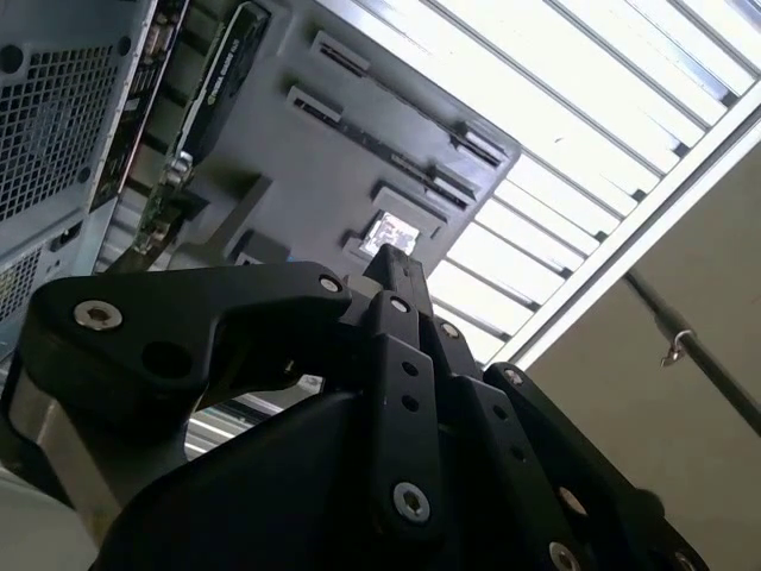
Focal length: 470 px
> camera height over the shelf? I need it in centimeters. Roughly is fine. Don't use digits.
Thirty-four centimetres
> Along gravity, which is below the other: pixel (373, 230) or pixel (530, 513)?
Pixel (373, 230)
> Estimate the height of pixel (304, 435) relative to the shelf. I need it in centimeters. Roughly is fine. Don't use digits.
Twenty-nine centimetres
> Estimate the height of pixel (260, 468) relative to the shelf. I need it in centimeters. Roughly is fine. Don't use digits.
Thirty centimetres
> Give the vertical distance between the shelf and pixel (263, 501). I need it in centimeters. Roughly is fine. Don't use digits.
Thirty centimetres
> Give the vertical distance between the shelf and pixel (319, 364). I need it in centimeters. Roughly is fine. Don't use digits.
Twenty-six centimetres
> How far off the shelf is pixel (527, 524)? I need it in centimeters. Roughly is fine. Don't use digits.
Thirty centimetres
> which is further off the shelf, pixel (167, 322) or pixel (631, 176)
Pixel (167, 322)
